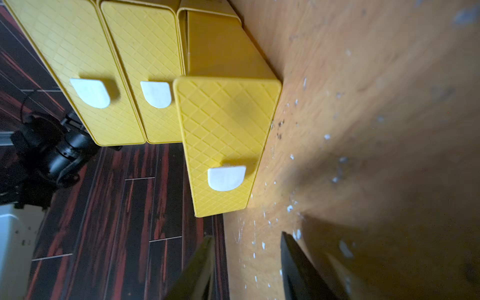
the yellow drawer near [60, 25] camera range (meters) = 0.170
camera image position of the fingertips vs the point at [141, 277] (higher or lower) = higher
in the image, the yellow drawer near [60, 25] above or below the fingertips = above
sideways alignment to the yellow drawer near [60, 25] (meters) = 0.187 to the left
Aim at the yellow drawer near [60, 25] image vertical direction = up
